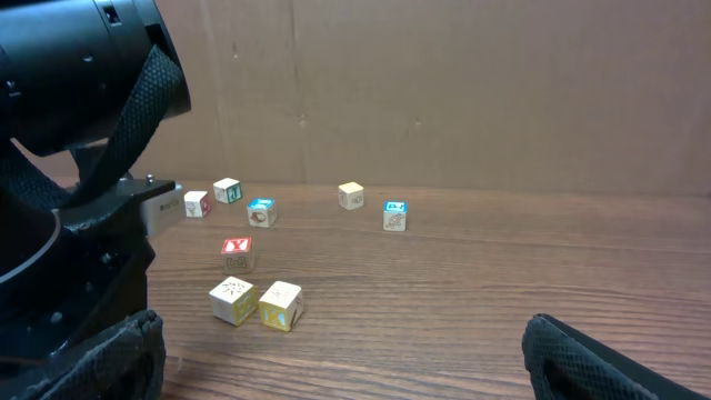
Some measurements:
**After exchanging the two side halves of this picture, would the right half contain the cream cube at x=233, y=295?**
yes

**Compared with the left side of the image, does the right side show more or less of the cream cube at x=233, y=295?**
less

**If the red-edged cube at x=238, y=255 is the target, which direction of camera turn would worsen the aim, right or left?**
right

